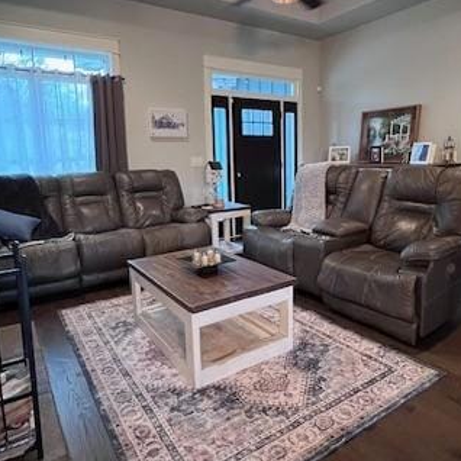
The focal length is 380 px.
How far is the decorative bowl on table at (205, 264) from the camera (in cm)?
232.4
